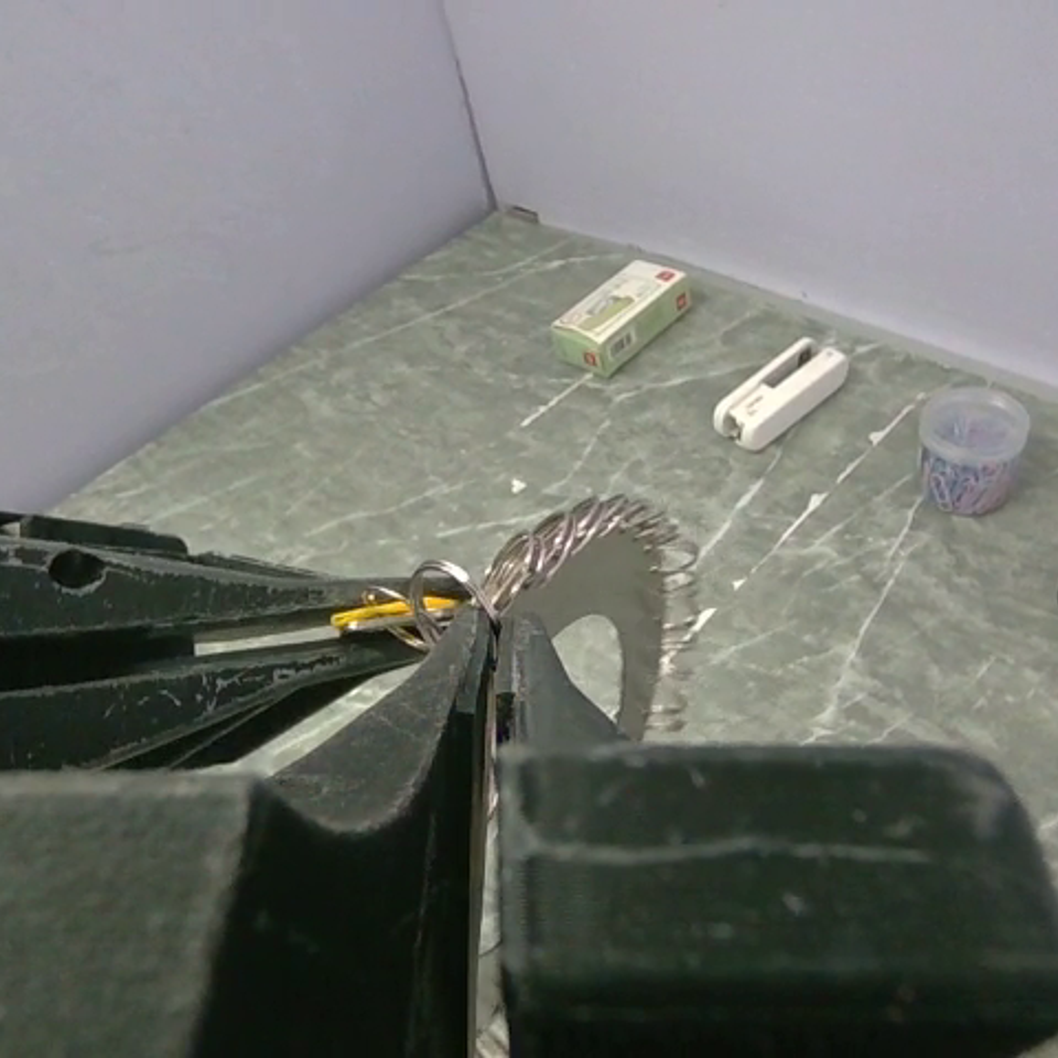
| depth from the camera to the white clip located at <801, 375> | 60.8 centimetres |
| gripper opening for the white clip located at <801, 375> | 4.5 centimetres |
